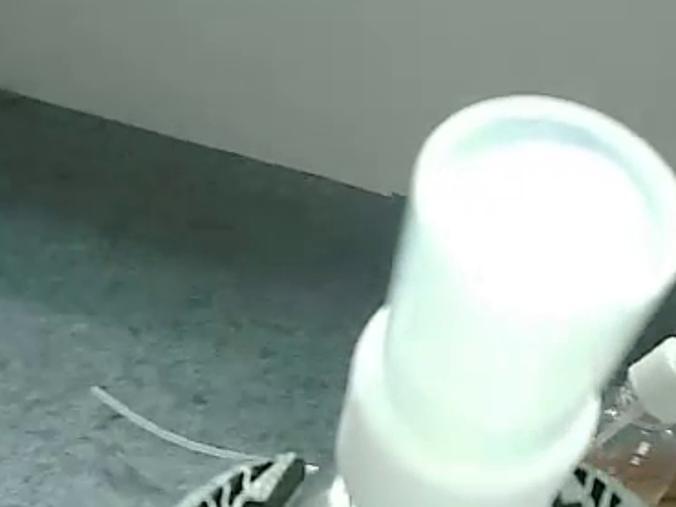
> Of the spot at pixel (653, 323) and the spot at pixel (645, 421), which has the smaller depth?
A: the spot at pixel (645, 421) B: the spot at pixel (653, 323)
A
> Depth of the spot at pixel (109, 0) from the viewer?
A: 48.4 cm B: 12.9 cm C: 25.0 cm
A
> Which object, the spot at pixel (39, 324) or the spot at pixel (464, 77), has more distance to the camera?
A: the spot at pixel (39, 324) B: the spot at pixel (464, 77)
B
> depth of the spot at pixel (590, 10)
A: 42.1 cm B: 22.1 cm
A
> Does the gap between the lens and the spot at pixel (41, 222) exceed 30 cm?
A: Yes B: No
A
> Based on this photo, what's the distance between the spot at pixel (645, 421) and the spot at pixel (41, 222)?
A: 152.3 cm B: 31.9 cm C: 14.6 cm D: 69.7 cm
B
